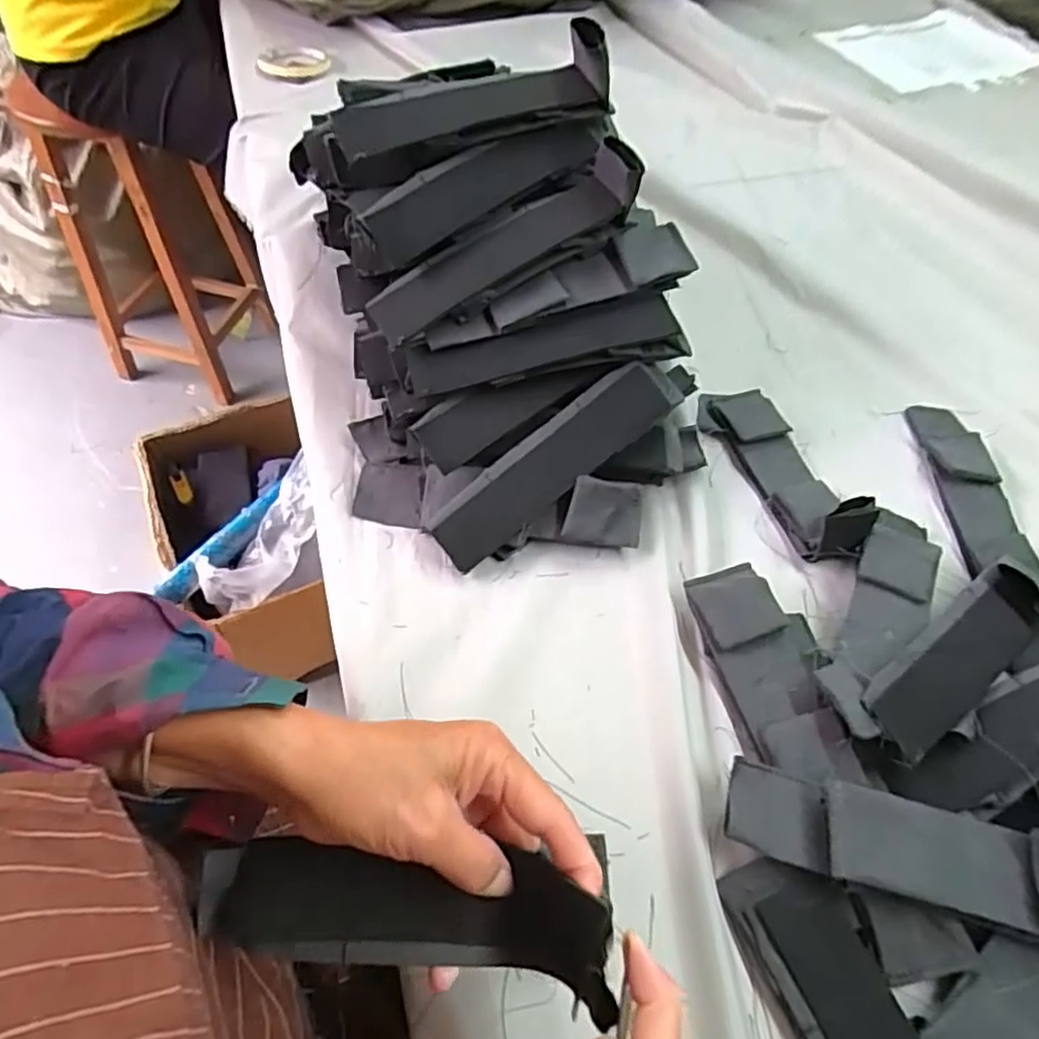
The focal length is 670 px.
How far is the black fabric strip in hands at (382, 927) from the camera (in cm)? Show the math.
Opposite edges: (203, 858), (610, 949)
Actual span: about 17.6 cm
Span in the image = sqrt((610 - 203)^2 + (949 - 858)^2) = 417 px
Distance from the camera = focal length * actual span / span in the image = 670 * 17.6 / 417 = 28.3 cm
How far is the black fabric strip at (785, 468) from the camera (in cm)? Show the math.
Opposite edges: (699, 397), (860, 552)
Actual span: about 16.5 cm
Span in the image = sqrt((860 - 699)^2 + (552 - 397)^2) = 223 px
Distance from the camera = focal length * actual span / span in the image = 670 * 16.5 / 223 = 49.6 cm
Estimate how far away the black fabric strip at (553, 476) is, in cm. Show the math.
Opposite edges: (444, 551), (669, 374)
Actual span: about 19.7 cm
Span in the image = sqrt((669 - 444)^2 + (551 - 374)^2) = 286 px
Distance from the camera = focal length * actual span / span in the image = 670 * 19.7 / 286 = 46.2 cm
